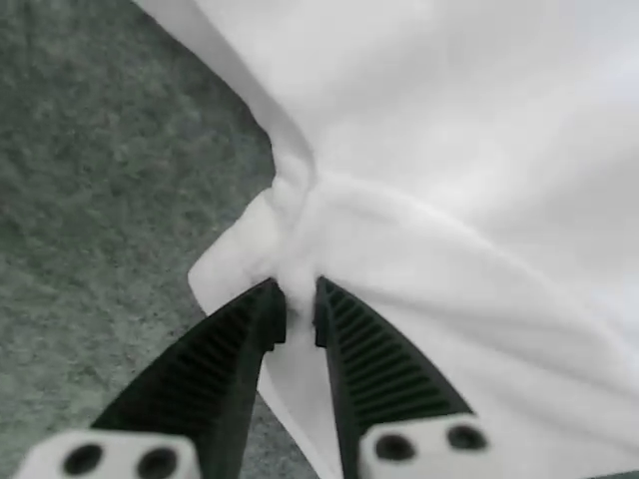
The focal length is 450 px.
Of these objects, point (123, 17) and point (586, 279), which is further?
point (586, 279)

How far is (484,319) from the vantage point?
0.411ft

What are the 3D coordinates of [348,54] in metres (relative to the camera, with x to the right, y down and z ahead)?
(0.007, -0.039, 0.099)

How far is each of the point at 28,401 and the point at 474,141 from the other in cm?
14.4

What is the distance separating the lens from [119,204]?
11.1 cm

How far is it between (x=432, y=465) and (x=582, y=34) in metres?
0.09

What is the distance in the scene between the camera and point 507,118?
107 mm

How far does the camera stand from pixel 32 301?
12.1cm

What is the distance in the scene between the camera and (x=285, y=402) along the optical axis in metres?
0.14

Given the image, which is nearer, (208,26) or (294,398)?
(208,26)

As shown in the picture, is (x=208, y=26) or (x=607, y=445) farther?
(x=607, y=445)

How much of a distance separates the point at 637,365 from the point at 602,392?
1.3 centimetres

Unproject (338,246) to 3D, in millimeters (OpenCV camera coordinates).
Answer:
(6, 3, 117)

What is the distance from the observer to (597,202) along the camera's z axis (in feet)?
0.38

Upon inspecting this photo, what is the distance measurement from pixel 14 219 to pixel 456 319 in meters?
0.12

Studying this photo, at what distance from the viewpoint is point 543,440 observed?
143 millimetres

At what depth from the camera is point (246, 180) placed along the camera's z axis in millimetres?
110

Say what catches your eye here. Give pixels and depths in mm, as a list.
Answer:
- white shirt [449, 150]: 109 mm
